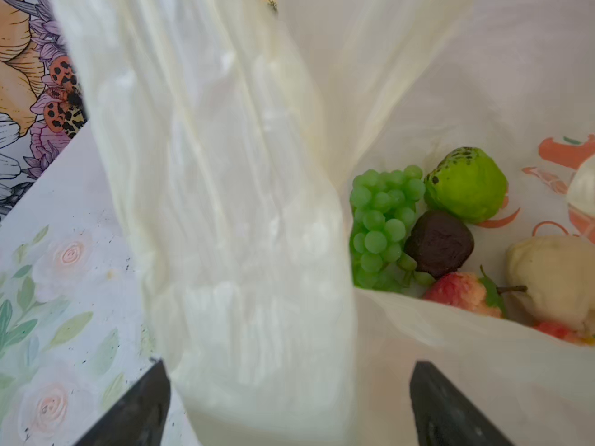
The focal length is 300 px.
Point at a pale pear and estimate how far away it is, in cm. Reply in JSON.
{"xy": [555, 280], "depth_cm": 24.0}
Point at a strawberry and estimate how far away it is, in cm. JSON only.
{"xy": [461, 292], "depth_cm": 25.1}
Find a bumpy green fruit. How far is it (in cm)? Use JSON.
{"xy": [466, 184], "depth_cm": 29.3}
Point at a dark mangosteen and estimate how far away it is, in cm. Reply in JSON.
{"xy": [439, 242], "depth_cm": 27.4}
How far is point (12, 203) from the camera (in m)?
0.551
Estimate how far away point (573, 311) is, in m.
0.231
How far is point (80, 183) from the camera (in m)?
0.494
